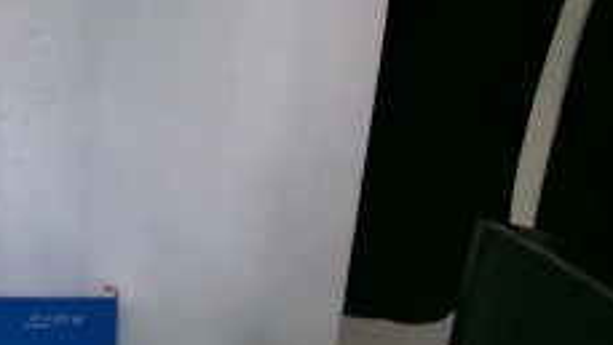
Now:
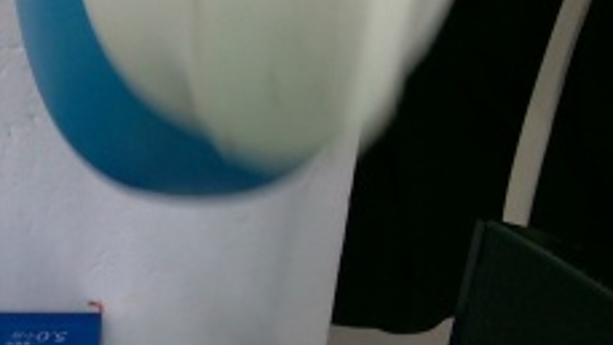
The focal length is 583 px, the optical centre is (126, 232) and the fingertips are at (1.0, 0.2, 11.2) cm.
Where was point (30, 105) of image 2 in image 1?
[49, 93]
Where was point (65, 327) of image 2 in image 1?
[82, 311]
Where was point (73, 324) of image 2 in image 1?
[90, 309]
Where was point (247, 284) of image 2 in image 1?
[257, 275]
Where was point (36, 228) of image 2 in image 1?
[53, 214]
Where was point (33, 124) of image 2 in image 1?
[51, 111]
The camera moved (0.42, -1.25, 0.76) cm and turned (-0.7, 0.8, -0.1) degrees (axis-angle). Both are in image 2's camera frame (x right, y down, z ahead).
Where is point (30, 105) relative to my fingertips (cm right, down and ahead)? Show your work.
Match in image 1: (49, 93)
Lens distortion: small
Corrected for the turn = (49, 93) rotated by (0.7, -0.8, 0.1) degrees = (41, 85)
Disparity in y = 85 - 105 = -20 px
Pixels from centre = 85 - 232 = -147 px
Depth = (focal length * move down - pixels from centre * move ahead) / disparity = (583 * (-1.25) - (-147) * 0.76) / (-20) = (-728.75 - (-111.72)) / (-20) = -617.03 / (-20) = 30.9 cm
Right of the camera = (x - centre x) * depth / focal length = (30 - 126) * 30.9 / 583 = -5.1 cm
Down from the camera = (y - centre y) * depth / focal length = (105 - 232) * 30.9 / 583 = -6.7 cm
Offset = (right, down, depth) - fingertips = (-5.1, -6.7, 30.9) - (1.0, 0.2, 11.2) = (-6.1, -6.9, 19.7) cm
Between the fingers? no
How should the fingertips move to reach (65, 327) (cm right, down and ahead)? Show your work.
Match in image 1: (82, 311)
Lens distortion: small
Corrected for the turn = (82, 311) rotated by (0.7, -0.8, 0.1) degrees = (74, 304)
Disparity in y = 304 - 327 = -23 px
Pixels from centre = 304 - 232 = 72 px
Depth = (focal length * move down - pixels from centre * move ahead) / disparity = (583 * (-1.25) - 72 * 0.76) / (-23) = (-728.75 - 54.72) / (-23) = -783.47 / (-23) = 34.1 cm
Right of the camera = (x - centre x) * depth / focal length = (65 - 126) * 34.1 / 583 = -3.6 cm
Down from the camera = (y - centre y) * depth / focal length = (327 - 232) * 34.1 / 583 = 5.6 cm
Offset = (right, down, depth) - fingertips = (-3.6, 5.6, 34.1) - (1.0, 0.2, 11.2) = (-4.6, 5.4, 22.9) cm
Between the fingers? no
